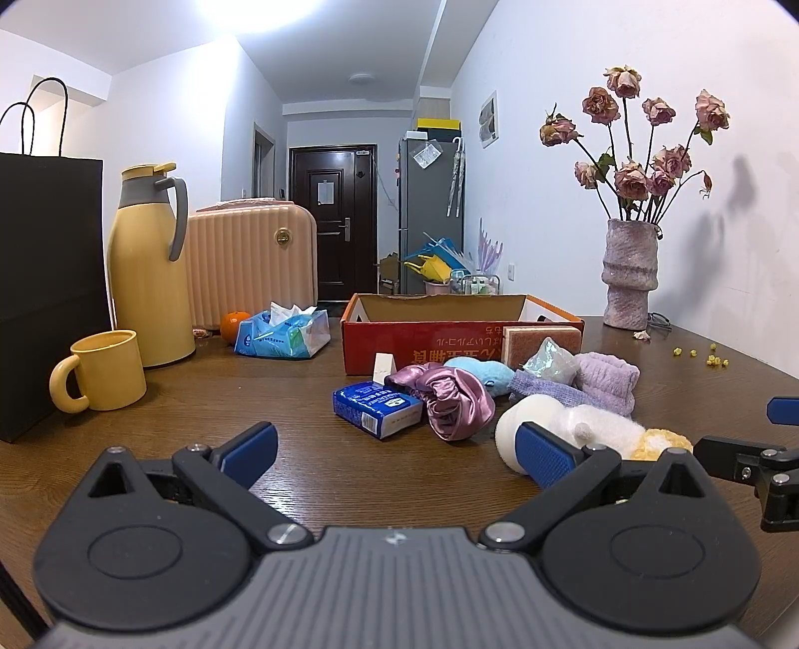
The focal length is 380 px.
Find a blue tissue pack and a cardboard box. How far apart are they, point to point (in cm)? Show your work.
Blue tissue pack: pixel (381, 411), depth ~ 32.2 cm
Cardboard box: pixel (414, 327), depth ~ 45.6 cm
Difference in the image plane ~ 8.2 cm
Depth difference = 45.6 - 32.2 = 13.4 cm
Straight-line distance = sqrt(difference in the image plane**2 + depth difference**2) = sqrt(8.2**2 + 13.4**2) = 15.7 cm
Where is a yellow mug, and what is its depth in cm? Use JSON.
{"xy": [106, 361], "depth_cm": 32.8}
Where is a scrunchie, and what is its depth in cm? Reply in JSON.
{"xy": [459, 404], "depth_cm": 30.8}
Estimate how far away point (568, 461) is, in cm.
9.9
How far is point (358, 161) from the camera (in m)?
4.443
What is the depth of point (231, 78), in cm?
230.5
